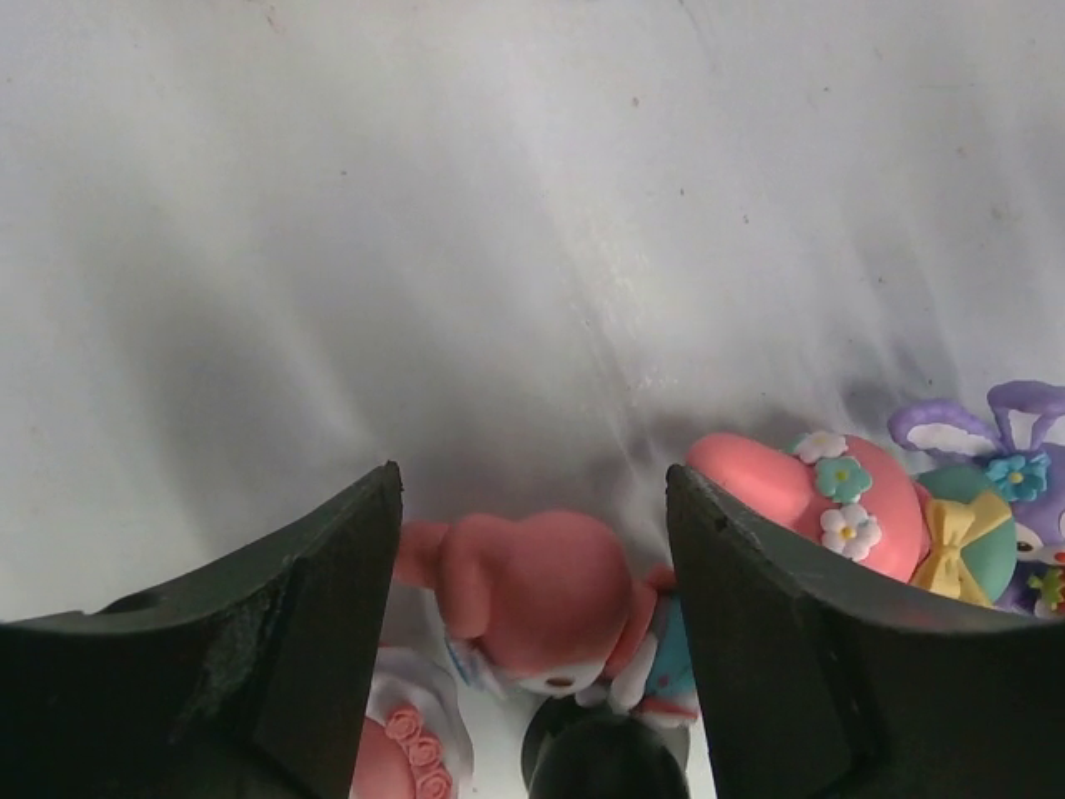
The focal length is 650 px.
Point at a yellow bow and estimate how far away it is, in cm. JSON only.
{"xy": [956, 523], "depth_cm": 15.0}
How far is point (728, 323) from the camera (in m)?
0.168
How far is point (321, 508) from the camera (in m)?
0.116
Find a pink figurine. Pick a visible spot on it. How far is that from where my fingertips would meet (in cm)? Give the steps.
Where the fingertips would meet: at (530, 481), depth ≈ 14.9 cm
Pink figurine: at (544, 611), depth ≈ 12.8 cm
Forward = object depth − fingertip depth = 12.8 − 14.9 = -2.1 cm
Right of the fingertips ≈ 0.3 cm
Down from the fingertips ≈ 2.3 cm
Distance = √(forward² + right² + down²) = √((-2.1)² + 0.3² + 2.3²) = 3.1 cm
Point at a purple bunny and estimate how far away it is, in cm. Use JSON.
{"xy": [1015, 453], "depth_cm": 16.1}
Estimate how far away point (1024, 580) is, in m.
0.171
